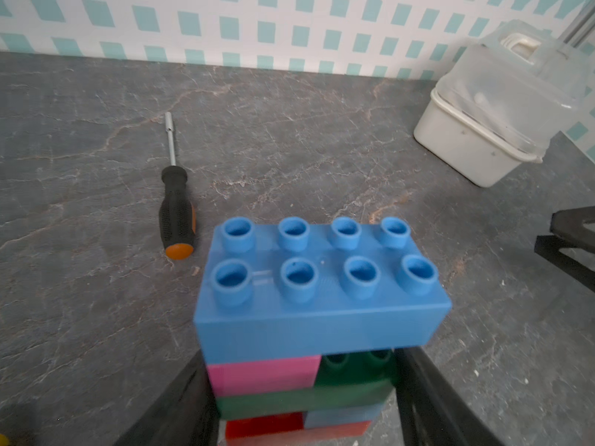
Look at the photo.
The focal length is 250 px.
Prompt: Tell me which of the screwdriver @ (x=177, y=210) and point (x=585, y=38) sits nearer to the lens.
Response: It looks like the screwdriver @ (x=177, y=210) is nearer.

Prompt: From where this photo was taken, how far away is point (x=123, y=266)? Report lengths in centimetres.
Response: 23.0 cm, roughly.

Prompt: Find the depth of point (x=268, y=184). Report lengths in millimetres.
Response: The depth is 303 mm.

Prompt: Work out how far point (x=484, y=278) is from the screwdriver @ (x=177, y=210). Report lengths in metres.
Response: I'd say 0.340 m.

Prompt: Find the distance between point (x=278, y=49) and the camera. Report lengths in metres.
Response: Its depth is about 0.440 m.

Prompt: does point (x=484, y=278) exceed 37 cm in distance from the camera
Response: Nope

